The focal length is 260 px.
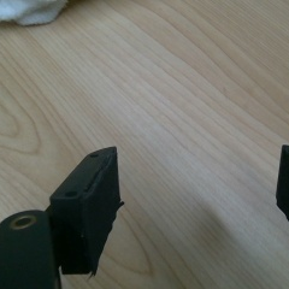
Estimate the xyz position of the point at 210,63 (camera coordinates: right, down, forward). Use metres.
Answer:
(0.042, -0.052, 0.165)

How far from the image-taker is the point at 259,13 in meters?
0.191

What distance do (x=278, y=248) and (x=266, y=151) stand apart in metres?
0.052

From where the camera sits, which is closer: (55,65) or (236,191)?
(236,191)

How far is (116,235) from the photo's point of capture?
0.385 ft

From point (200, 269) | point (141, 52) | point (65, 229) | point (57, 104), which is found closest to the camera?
point (65, 229)

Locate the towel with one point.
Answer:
[6,8]

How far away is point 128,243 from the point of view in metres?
0.116

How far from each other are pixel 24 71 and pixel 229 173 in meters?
0.123

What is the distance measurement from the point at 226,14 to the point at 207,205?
0.143 m

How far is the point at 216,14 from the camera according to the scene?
0.185 metres

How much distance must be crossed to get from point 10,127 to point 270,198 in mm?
135

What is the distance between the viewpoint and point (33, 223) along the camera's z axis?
0.216 ft

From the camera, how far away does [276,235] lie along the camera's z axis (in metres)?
0.122

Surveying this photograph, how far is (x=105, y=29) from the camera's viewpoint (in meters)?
0.168

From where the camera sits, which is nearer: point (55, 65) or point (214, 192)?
point (214, 192)

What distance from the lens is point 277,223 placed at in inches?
4.88

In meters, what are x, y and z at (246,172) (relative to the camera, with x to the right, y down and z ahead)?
(0.054, 0.015, 0.134)
